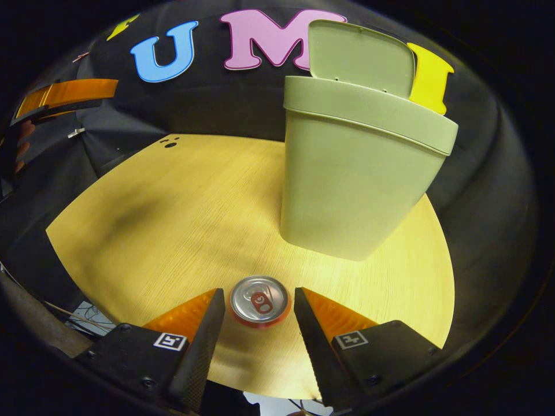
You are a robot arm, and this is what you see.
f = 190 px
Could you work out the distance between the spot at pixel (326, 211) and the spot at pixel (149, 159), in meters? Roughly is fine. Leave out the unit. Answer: 0.64
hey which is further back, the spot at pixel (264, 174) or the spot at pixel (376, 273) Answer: spot at pixel (264, 174)
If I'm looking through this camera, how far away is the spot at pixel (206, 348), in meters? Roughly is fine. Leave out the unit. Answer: 0.07
